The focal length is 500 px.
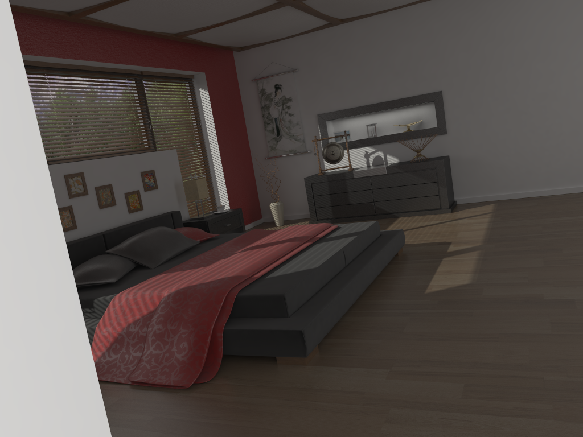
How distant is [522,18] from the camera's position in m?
5.49

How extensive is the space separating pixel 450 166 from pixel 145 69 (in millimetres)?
3701

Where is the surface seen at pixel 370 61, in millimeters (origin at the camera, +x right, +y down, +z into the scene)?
(983, -1948, 6247)

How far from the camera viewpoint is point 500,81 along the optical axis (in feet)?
18.7

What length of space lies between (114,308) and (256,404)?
4.09ft

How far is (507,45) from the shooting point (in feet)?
18.4

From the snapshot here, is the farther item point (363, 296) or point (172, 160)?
point (172, 160)

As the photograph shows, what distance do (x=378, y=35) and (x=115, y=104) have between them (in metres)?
3.20

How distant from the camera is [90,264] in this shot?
353cm

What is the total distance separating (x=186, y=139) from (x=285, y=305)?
4.17 meters

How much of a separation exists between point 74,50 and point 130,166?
3.70 feet

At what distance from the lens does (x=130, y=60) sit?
5.15 m

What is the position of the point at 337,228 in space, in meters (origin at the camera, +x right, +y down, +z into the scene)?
(0.38, 0.08, 4.15)

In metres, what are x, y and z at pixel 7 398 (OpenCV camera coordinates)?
(-0.10, 0.07, 0.18)

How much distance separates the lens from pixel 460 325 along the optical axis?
8.49 feet

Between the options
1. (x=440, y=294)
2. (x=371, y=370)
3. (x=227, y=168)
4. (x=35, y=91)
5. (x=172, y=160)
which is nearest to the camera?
(x=371, y=370)

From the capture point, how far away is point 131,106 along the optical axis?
535 centimetres

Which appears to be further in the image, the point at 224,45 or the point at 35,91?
the point at 224,45

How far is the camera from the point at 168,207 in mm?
5330

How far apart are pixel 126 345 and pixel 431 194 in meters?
3.98

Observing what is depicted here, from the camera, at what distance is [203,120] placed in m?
6.48

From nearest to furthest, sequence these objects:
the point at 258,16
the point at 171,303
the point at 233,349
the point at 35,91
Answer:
the point at 233,349 → the point at 171,303 → the point at 35,91 → the point at 258,16

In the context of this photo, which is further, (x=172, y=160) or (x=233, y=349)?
(x=172, y=160)
